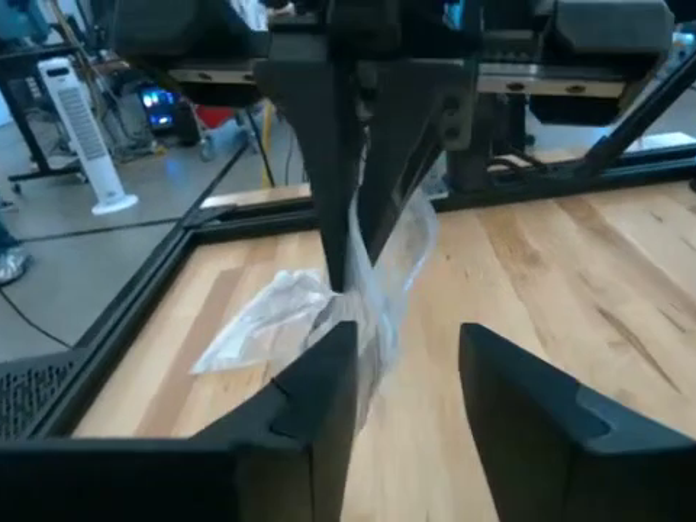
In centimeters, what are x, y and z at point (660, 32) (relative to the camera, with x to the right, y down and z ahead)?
(8.8, -6.4, 12.7)

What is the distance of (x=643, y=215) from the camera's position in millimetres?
502

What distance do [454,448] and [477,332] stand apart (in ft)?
0.71

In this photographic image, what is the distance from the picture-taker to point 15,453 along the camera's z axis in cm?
3.5

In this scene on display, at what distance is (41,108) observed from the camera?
3.75 m

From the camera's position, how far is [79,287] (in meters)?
2.31

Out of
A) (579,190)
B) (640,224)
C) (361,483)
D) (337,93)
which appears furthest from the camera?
(579,190)

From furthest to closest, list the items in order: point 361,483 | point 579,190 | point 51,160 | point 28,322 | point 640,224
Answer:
point 51,160
point 28,322
point 579,190
point 640,224
point 361,483

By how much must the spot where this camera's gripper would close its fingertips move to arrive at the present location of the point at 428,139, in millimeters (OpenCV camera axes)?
(15, -65, 66)

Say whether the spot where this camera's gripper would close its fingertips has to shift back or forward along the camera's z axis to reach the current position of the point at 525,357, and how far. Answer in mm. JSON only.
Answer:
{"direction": "back", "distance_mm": 24}

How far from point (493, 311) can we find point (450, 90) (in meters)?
0.29

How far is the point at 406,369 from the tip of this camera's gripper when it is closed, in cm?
25.7

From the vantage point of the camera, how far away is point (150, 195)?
11.405ft

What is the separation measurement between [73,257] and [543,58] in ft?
9.71

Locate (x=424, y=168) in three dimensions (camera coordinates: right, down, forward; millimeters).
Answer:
(30, -36, 181)

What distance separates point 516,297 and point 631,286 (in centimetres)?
9.9

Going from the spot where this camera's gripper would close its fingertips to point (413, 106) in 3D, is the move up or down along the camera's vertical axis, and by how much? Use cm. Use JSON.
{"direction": "up", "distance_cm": 7.0}

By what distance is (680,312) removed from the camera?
1.166 ft

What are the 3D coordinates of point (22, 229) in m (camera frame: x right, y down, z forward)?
(-2.179, -0.209, 3.233)

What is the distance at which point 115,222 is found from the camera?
3.05 m

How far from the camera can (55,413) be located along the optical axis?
1.179 ft

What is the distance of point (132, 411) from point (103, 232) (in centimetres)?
289.4

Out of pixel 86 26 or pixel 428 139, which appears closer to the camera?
pixel 428 139

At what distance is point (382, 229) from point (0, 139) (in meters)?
5.51

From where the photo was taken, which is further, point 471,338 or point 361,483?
point 361,483

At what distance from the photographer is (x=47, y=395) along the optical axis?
645 mm

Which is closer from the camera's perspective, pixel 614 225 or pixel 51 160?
pixel 614 225
